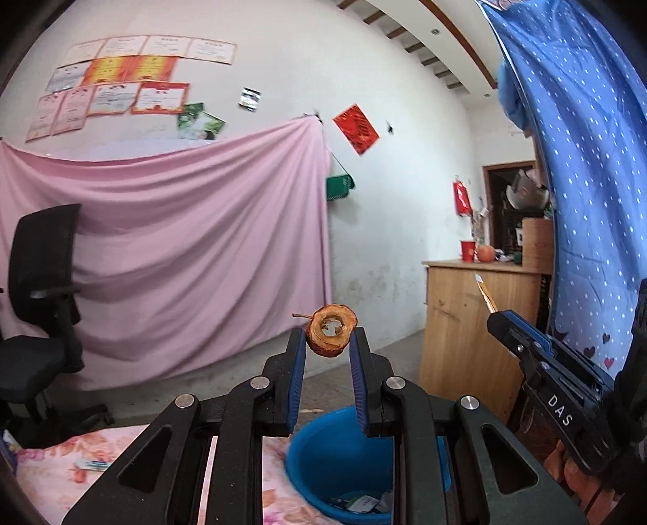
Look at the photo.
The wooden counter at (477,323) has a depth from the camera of 65 centimetres.
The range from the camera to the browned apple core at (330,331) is 12 centimetres.
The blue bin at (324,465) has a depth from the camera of 36 centimetres.
